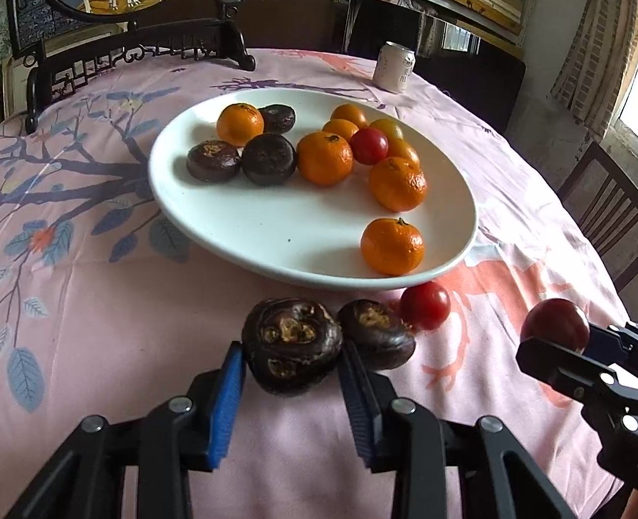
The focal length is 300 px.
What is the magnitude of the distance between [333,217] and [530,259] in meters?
0.19

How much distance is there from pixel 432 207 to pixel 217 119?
8.17 inches

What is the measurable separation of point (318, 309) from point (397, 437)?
62 mm

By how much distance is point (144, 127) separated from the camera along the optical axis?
0.852 feet

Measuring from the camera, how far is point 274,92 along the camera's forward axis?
28.2cm

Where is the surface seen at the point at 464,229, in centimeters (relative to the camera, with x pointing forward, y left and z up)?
(20.0, -10.6, 2.3)

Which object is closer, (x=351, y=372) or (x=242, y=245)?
(x=351, y=372)

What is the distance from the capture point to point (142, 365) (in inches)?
4.89

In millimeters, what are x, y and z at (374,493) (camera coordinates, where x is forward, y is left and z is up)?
(108, -29, -108)

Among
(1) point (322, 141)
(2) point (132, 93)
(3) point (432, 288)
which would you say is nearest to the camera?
(3) point (432, 288)

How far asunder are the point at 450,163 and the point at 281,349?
9.33 inches

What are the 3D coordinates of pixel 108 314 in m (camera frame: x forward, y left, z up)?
(0.135, 0.116, -0.030)

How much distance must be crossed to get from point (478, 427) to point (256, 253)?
0.472 feet

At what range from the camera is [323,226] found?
203mm

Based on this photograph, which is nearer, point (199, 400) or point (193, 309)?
point (199, 400)

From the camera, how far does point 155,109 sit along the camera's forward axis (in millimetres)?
286

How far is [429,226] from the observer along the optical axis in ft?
0.73

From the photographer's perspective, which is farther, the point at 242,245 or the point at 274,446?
the point at 242,245

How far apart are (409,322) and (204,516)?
14.4 cm

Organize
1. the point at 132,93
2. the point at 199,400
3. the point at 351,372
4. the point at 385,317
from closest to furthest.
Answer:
the point at 199,400 < the point at 351,372 < the point at 385,317 < the point at 132,93

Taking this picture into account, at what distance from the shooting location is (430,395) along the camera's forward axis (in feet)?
0.48

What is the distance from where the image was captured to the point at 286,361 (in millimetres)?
104

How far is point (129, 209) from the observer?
0.609 ft
